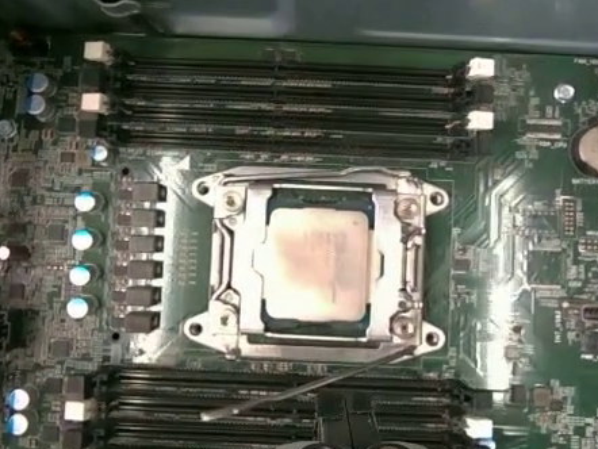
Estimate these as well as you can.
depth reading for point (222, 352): 21.3 cm
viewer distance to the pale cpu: 20.7 cm
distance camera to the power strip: not in view
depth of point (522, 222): 21.5 cm
